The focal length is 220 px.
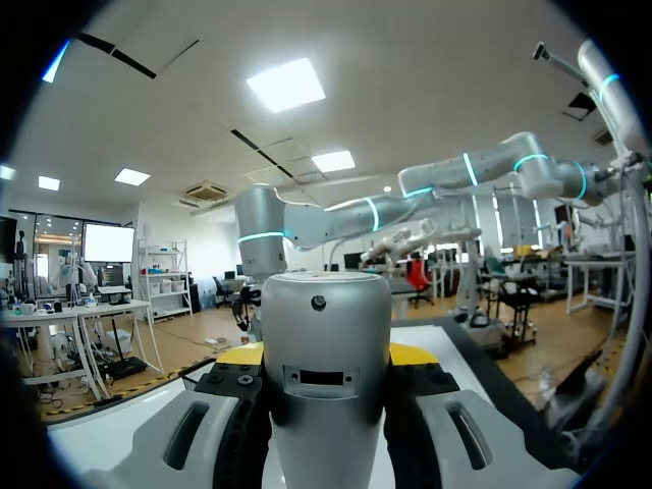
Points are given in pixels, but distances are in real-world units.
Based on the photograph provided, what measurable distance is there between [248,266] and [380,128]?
107.30 inches

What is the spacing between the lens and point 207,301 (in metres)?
4.751

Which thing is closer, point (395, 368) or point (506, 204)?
point (395, 368)

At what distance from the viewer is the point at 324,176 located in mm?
3928

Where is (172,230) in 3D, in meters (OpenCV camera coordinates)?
(-3.724, -0.497, 4.079)

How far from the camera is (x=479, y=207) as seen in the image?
13.883ft

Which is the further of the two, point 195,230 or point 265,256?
point 195,230

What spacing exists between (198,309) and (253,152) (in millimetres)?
3895

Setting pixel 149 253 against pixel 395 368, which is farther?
pixel 149 253

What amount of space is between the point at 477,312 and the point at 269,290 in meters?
2.512

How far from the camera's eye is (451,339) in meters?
0.496

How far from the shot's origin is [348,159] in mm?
3254

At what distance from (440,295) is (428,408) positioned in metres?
5.128

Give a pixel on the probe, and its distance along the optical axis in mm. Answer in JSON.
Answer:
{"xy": [326, 409], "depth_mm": 63}

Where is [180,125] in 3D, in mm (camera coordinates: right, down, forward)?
(-1727, -1453, 1716)

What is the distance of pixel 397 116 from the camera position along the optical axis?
214.7 centimetres

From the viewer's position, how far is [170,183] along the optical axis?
300.6 cm

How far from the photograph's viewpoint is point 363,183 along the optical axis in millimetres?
4147
